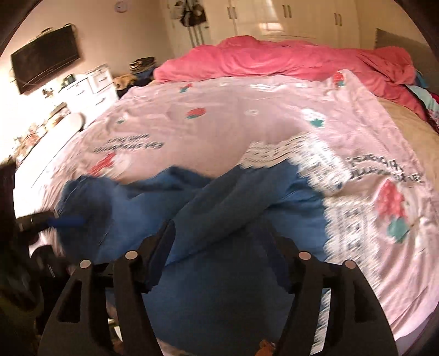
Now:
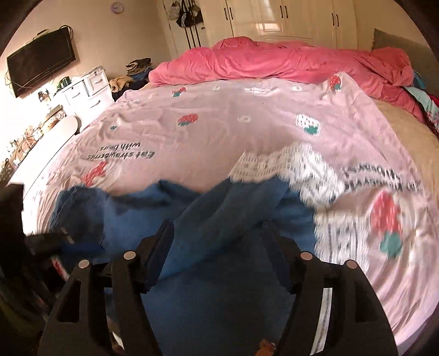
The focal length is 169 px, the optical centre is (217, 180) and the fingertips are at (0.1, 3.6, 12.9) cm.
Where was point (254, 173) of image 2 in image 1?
[263, 160]
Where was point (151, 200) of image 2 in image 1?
[162, 186]
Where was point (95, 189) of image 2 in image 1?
[103, 178]
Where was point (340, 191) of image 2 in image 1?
[346, 178]
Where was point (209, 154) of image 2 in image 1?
[218, 144]
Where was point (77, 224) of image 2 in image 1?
[85, 211]
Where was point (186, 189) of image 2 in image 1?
[198, 175]
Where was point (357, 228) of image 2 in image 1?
[365, 212]
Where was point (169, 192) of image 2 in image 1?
[181, 178]
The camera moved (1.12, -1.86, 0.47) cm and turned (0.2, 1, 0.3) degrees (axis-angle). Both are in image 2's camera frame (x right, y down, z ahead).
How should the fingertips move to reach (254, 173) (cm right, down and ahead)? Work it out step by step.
Same point in image 1: (263, 160)
Lens distortion: too large to triangulate
Depth by eye ≈ 25.3 cm
Right of the camera = (x - centre x) × depth / focal length = (254 - 217) × 25.3 / 169 = 5.5 cm
Down from the camera = (y - centre y) × depth / focal length = (173 - 180) × 25.3 / 169 = -1.0 cm
From the fingertips = (right, down, depth) - fingertips = (5.5, -1.0, 25.3) - (0.1, 3.6, 12.9) = (5.4, -4.6, 12.4) cm
Between the fingers? no
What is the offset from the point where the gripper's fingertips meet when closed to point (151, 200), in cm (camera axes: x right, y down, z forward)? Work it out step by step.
Same point in image 1: (162, 186)
Lens distortion: too large to triangulate
Depth by eye ≈ 22.1 cm
Right of the camera ≈ -9.3 cm
Down from the camera ≈ 2.8 cm
From the fingertips = (right, down, depth) - fingertips = (-9.3, 2.8, 22.1) - (0.1, 3.6, 12.9) = (-9.4, -0.8, 9.2) cm
Between the fingers? no
